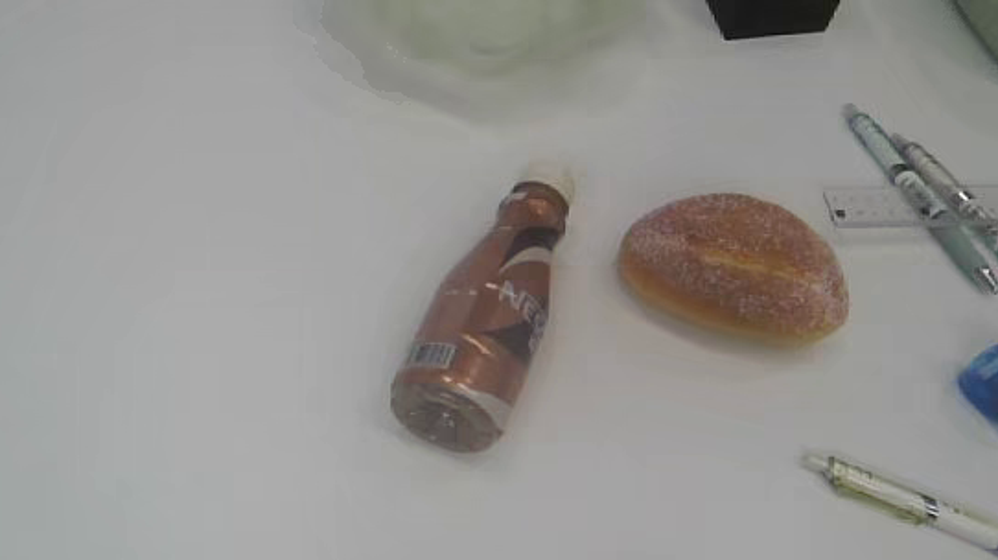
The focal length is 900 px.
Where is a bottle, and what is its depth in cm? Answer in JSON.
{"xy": [485, 332], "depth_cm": 41.7}
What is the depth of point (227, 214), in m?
0.515
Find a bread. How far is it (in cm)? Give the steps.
Location: (737, 268)
Opposite edges: (622, 236), (847, 293)
Apparent span = sqrt((847 - 622)**2 + (293 - 236)**2) = 232 px
True span ~ 11.4 cm
Distance = focal length * true span / apparent span = 900 * 11.4 / 232 = 44.2 cm
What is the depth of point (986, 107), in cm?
58.2
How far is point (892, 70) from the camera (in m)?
0.594
